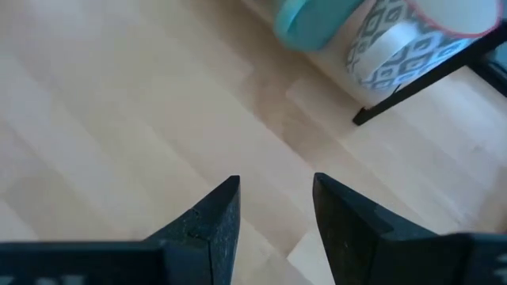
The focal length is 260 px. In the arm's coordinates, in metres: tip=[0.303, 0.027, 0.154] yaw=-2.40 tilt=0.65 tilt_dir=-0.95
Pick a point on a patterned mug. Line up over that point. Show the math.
Patterned mug: pixel (414, 32)
Where the gripper would land: (248, 205)
Error right in the image ≈ 0.114 m
Error up in the image ≈ 0.120 m
Image right, in the arm's axes = (cos(yaw), sin(yaw)) = (cos(-2.40), sin(-2.40)) = (-0.737, -0.675)
Image up, in the arm's axes = (-sin(yaw), cos(yaw)) = (0.675, -0.737)
Move = error right × image right + error up × image up = 0.114 × (-0.737, -0.675) + 0.120 × (0.675, -0.737) = (-0.003, -0.165) m
New position = tip + move = (0.303, 0.027) + (-0.003, -0.165) = (0.300, -0.138) m
Distance to move = √((-0.003)² + (-0.165)²) = 0.165 m
Already lined up (within 0.02 m)? 0.165 ≥ 0.02, so no
